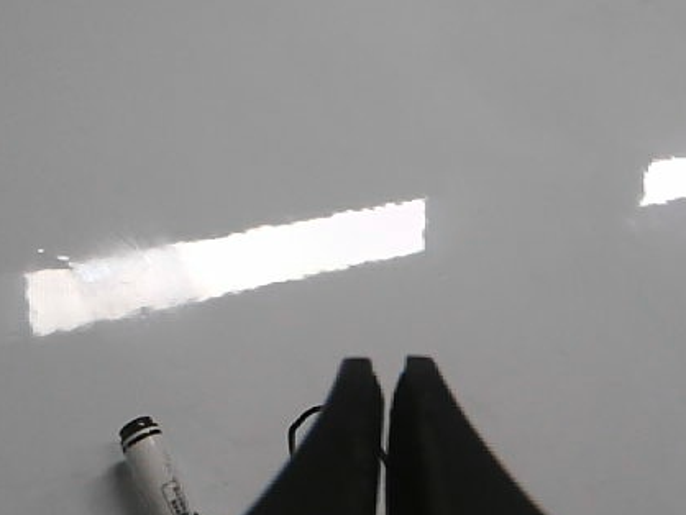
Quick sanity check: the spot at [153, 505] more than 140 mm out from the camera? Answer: yes
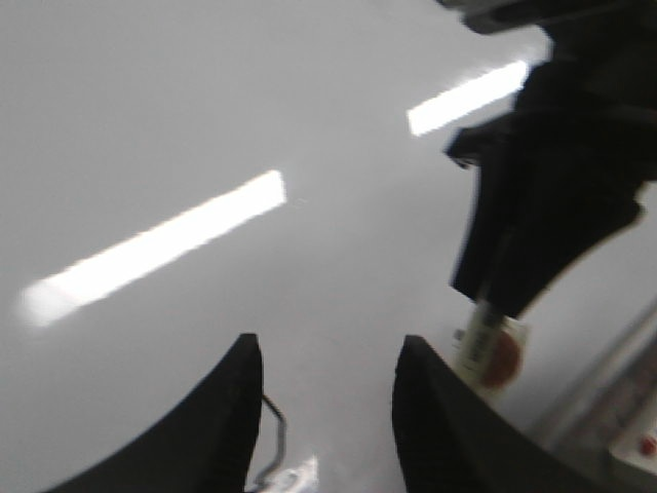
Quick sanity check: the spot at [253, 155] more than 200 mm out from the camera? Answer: yes
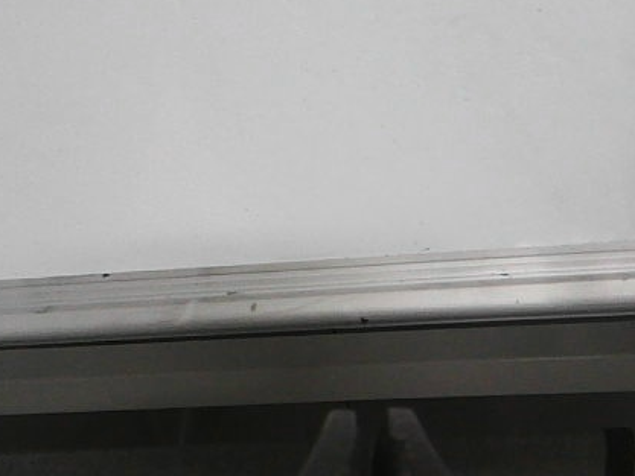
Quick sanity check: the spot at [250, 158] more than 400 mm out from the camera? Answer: no
